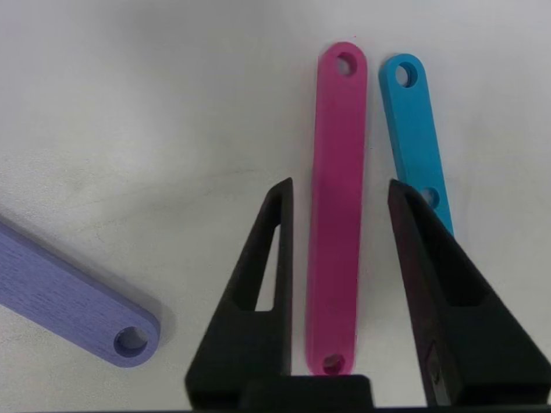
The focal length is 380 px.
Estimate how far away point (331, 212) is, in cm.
13.9
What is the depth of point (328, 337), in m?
0.139
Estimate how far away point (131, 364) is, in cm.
12.4
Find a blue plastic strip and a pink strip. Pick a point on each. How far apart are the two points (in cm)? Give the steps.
Blue plastic strip: pixel (408, 108), depth ≈ 15.1 cm
Pink strip: pixel (340, 85), depth ≈ 14.0 cm
Offset in the image plane ≈ 2.9 cm
Depth offset = 15.1 - 14.0 = 1.1 cm
Straight-line distance = sqrt(offset in the image plane^2 + depth offset^2) = sqrt(2.9^2 + 1.1^2) = 3.1 cm
